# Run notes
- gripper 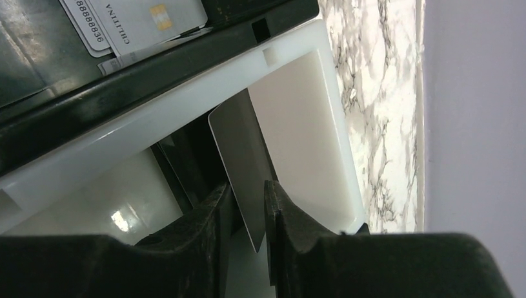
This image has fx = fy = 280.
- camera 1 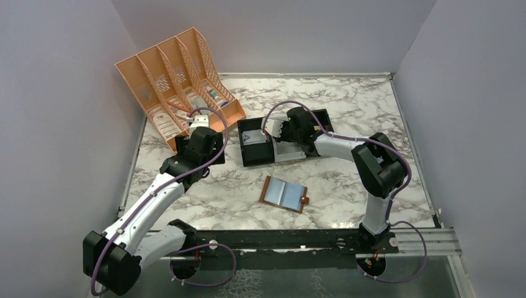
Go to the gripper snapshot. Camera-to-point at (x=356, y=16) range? 262 millimeters
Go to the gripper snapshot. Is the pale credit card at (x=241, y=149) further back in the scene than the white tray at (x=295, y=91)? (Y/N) Y
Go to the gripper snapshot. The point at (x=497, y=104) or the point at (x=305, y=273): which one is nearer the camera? The point at (x=305, y=273)
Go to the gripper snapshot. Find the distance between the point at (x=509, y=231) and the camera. 394 millimeters
